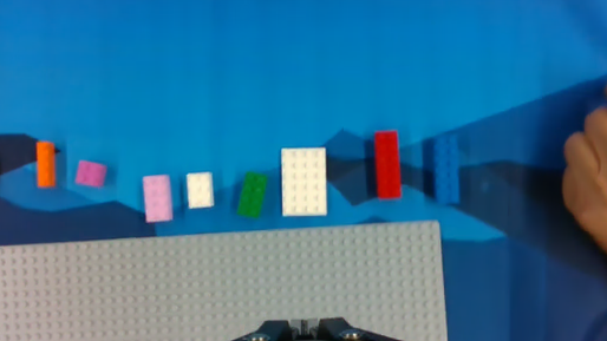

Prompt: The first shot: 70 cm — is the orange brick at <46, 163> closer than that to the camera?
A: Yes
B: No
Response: A

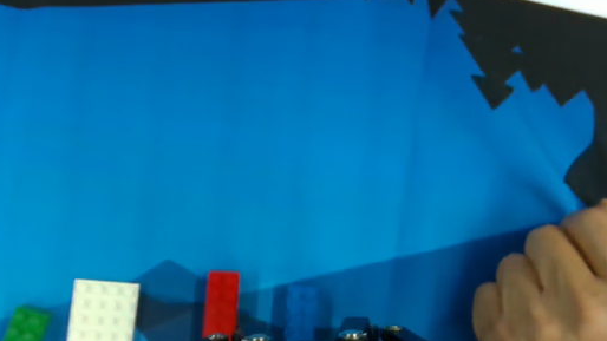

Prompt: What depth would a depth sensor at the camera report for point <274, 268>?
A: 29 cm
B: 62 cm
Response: A

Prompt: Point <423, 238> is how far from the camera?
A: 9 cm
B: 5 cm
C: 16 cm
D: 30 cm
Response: D

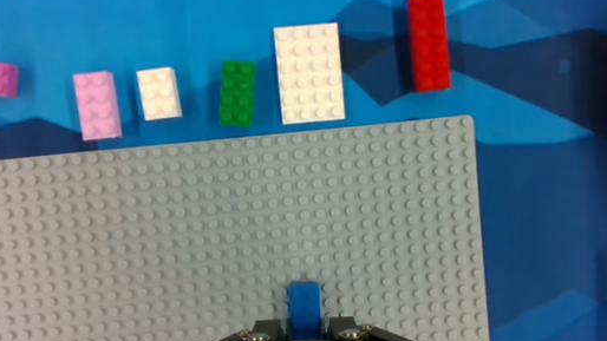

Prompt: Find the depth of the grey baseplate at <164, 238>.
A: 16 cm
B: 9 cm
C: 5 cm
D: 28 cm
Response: D

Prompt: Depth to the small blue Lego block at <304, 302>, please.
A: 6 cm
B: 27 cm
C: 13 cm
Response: B

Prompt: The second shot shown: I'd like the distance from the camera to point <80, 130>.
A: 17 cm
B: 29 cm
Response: B

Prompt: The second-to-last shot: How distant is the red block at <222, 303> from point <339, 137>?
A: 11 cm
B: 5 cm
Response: A

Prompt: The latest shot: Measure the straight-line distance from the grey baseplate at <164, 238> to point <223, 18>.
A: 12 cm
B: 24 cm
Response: A

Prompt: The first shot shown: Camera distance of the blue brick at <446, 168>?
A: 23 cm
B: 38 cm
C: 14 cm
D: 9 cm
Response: B

